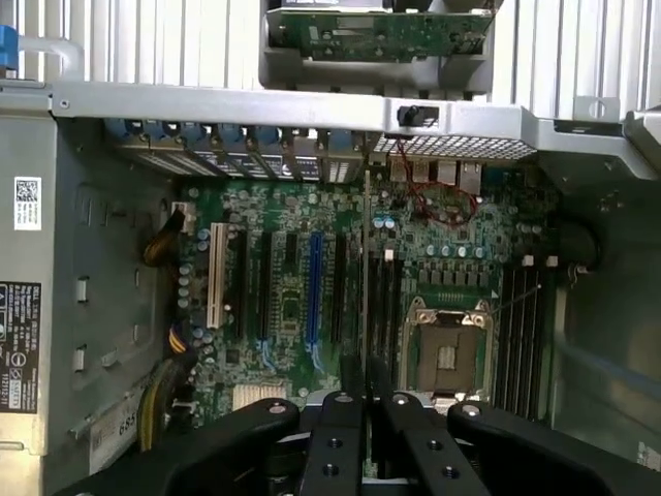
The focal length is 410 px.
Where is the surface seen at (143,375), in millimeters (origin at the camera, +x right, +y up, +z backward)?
(-142, -93, -307)

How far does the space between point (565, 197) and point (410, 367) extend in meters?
0.193

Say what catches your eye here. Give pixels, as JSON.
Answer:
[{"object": "ram", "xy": [367, 300]}]

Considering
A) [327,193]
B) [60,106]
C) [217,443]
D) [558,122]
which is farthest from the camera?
[327,193]

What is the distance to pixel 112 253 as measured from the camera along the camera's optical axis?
0.253m

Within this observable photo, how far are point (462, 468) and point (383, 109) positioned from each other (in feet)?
0.525

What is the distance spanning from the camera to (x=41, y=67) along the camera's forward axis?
354 mm

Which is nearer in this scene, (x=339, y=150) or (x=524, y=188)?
(x=339, y=150)

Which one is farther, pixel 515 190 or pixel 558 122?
pixel 515 190

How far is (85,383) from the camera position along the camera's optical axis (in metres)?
0.232

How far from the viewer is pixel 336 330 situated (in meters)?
0.344

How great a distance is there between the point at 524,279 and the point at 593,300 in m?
0.054

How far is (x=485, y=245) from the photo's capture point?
34.7cm

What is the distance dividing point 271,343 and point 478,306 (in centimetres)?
18.1

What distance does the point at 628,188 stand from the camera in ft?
0.819

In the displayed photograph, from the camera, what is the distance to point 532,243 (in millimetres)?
347

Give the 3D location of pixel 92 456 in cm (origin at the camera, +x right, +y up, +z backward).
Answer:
(-14.5, -12.4, -24.5)

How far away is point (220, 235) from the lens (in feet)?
1.095
